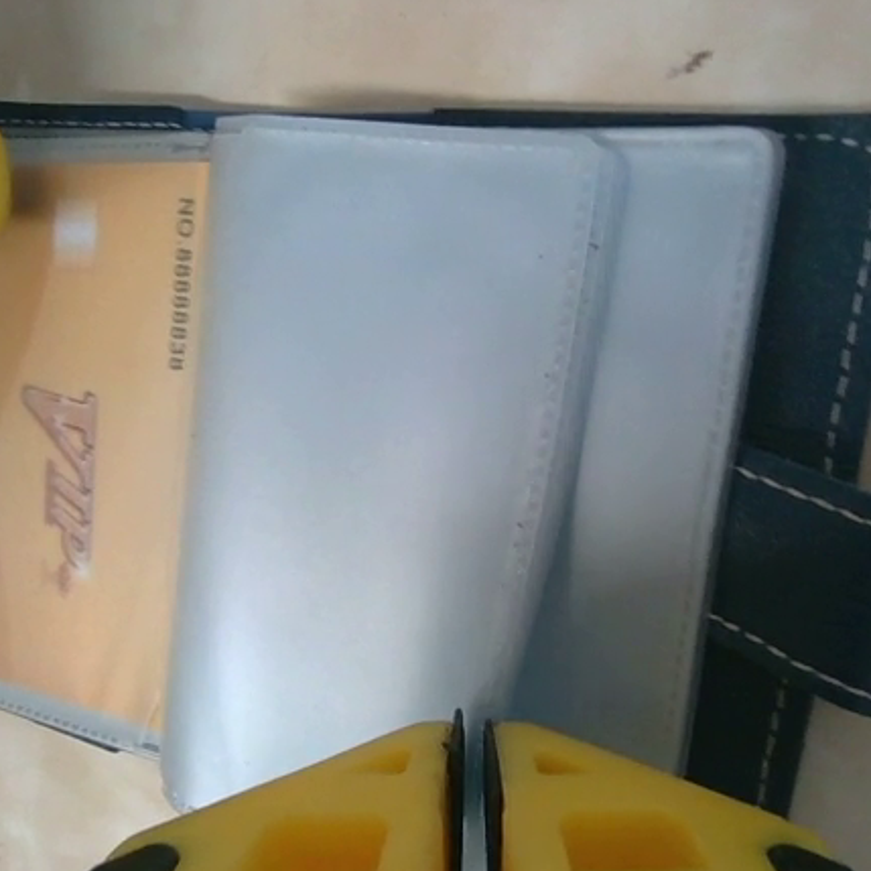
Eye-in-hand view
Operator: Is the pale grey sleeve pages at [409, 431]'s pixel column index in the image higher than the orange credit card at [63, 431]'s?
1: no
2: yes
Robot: 2: yes
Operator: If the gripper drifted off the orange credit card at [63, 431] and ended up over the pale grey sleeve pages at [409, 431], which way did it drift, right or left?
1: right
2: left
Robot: 1: right
